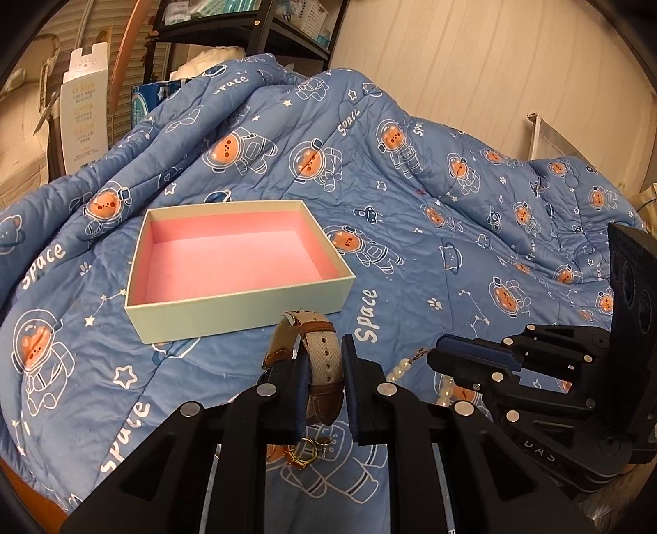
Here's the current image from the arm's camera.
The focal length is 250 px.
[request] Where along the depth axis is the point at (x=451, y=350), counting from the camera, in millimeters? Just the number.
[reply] 138
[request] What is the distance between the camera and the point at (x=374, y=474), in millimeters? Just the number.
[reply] 139
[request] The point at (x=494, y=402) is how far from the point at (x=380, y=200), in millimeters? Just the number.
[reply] 430
